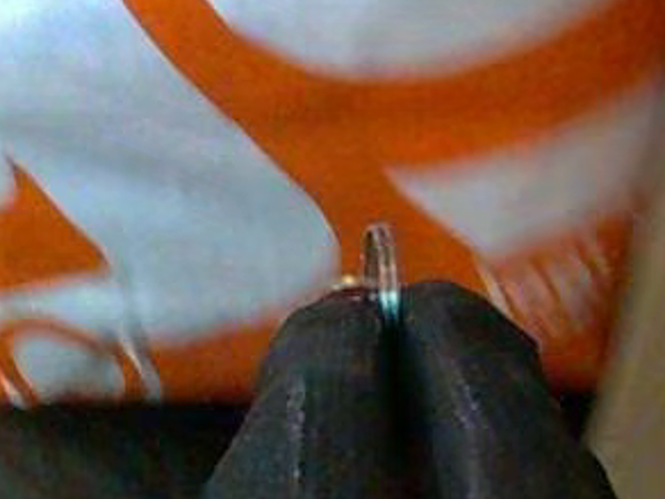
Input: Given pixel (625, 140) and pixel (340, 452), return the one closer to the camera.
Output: Pixel (340, 452)
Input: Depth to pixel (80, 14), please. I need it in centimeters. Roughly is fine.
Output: Around 23cm
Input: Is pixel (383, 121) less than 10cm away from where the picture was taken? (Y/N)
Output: N
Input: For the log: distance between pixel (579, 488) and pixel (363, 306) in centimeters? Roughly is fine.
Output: Around 3cm
